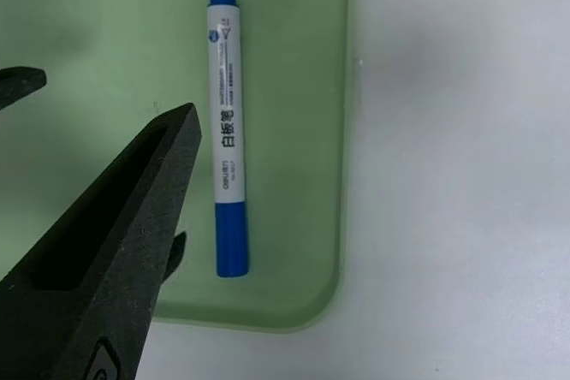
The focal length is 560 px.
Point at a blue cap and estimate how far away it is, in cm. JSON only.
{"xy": [233, 243], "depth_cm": 28.4}
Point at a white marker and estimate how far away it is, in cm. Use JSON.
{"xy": [225, 55], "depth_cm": 28.0}
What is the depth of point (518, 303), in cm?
27.8
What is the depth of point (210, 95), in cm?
28.3
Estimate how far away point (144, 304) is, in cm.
8.9
